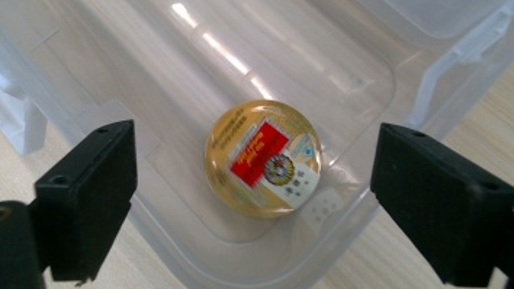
relative to the round gold container at 263,143, is the box at 151,31 left or right in the picture?
left
Would the round gold container at 263,143 turn out too wide for fingers spreading to 15 centimetres? Yes or no?
no
Which is it in the photo: is the box at 151,31 up or down from the round gold container at 263,143?
up
